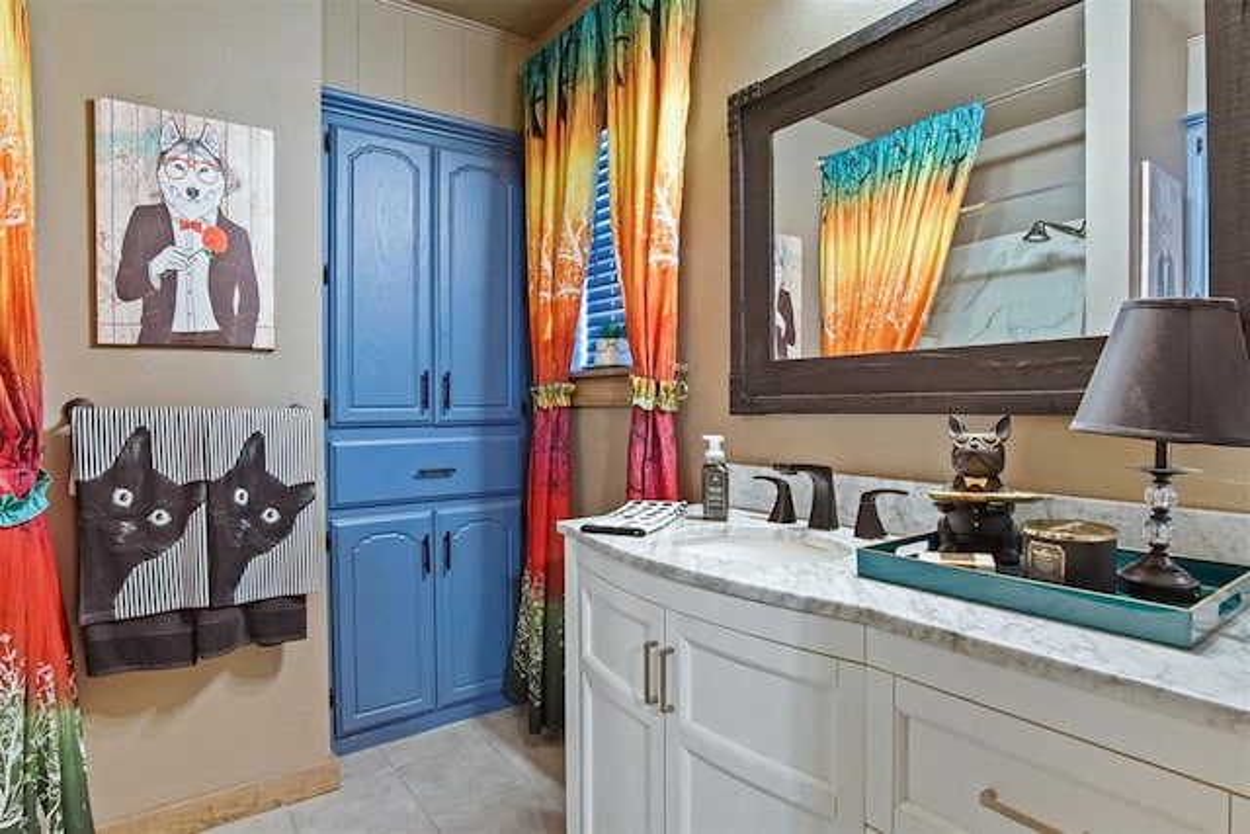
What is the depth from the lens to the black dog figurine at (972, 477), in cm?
114.2
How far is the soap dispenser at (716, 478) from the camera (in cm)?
171.0
